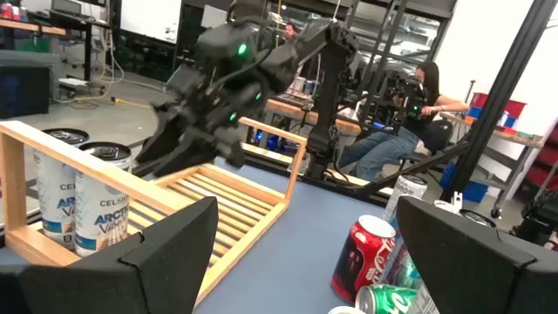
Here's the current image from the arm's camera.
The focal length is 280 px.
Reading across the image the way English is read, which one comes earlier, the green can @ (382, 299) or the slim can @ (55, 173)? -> The slim can.
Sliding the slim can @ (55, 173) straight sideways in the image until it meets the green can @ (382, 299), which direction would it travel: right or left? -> Right.
